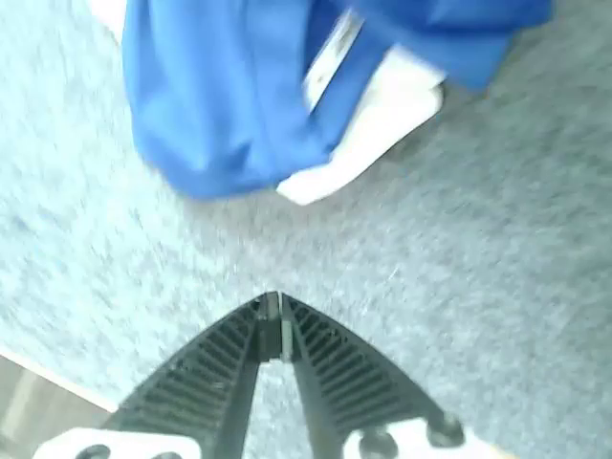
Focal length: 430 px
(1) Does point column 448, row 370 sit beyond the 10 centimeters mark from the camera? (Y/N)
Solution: Y
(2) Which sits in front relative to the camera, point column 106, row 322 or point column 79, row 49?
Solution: point column 79, row 49
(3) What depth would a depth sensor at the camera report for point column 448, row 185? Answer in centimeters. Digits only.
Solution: 20.4
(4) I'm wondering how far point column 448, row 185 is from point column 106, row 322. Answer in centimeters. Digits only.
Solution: 19.5
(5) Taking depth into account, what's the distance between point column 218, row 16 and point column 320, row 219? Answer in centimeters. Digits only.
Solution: 10.2
